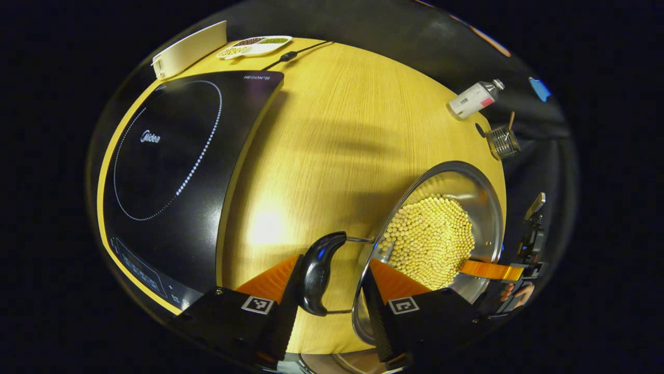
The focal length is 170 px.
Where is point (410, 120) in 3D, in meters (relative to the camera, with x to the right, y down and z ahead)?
(0.122, -0.125, 0.220)

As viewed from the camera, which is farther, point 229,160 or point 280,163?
point 280,163

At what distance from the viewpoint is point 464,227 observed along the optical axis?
0.640 feet

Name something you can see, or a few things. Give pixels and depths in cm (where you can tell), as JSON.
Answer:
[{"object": "cooktop", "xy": [176, 171]}, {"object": "table", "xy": [321, 135], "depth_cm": 18.6}]

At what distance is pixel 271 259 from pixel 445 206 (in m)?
0.241

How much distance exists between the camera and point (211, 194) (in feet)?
0.360

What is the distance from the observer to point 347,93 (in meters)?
0.206

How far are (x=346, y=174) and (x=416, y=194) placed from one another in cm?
9.6

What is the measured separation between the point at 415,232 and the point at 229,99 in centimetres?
27.7

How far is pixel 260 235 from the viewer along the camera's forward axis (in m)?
0.156

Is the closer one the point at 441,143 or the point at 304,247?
the point at 304,247

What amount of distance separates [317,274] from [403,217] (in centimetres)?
13.4

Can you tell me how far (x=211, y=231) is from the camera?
0.105m

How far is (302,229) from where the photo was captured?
167 millimetres

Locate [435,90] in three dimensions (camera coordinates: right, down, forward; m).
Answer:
(0.241, -0.265, 0.262)

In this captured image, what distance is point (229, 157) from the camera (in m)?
0.118

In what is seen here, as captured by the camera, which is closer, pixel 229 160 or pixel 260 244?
pixel 229 160

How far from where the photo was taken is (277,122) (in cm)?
17.8
